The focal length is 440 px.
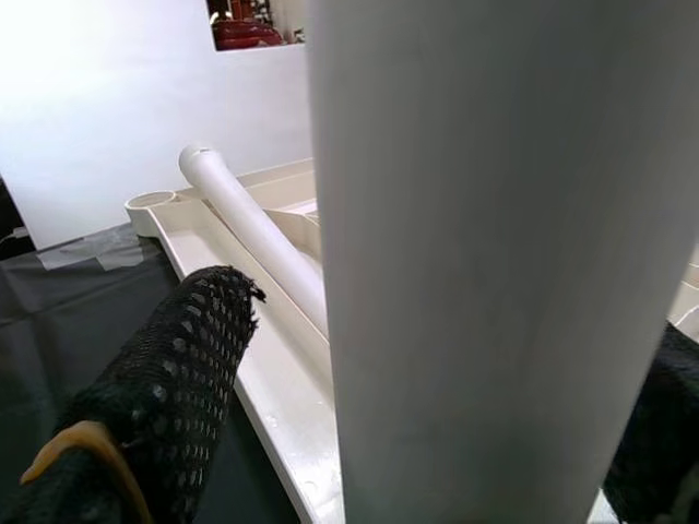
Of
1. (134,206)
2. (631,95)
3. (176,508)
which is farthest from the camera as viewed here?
(134,206)

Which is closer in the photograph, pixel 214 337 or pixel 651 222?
pixel 651 222

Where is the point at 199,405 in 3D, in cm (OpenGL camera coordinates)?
(-2.3, -2.3, -6.7)

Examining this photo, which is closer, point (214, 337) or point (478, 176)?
point (478, 176)

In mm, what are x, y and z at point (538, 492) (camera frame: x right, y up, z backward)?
(25, -31, -58)

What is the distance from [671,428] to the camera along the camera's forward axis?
5.9 cm

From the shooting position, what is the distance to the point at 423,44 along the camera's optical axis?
0.138ft

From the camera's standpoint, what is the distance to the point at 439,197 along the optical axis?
4.4 cm

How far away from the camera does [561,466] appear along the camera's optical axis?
0.06 metres

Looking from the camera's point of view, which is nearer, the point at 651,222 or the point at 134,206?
the point at 651,222

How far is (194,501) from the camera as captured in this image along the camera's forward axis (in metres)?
0.06

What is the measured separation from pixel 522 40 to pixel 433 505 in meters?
0.06

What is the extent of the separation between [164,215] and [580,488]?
1.454 feet

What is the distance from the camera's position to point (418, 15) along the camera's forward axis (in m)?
0.04

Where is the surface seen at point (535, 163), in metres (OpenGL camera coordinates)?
(0.017, 0.009, -0.041)

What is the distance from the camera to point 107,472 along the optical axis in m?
0.05

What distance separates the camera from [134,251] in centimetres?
45.0

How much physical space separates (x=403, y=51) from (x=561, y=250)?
0.03 metres

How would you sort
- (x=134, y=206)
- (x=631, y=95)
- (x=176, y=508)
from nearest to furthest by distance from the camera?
(x=631, y=95)
(x=176, y=508)
(x=134, y=206)

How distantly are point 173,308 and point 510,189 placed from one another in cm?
5.7

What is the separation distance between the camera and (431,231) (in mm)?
46
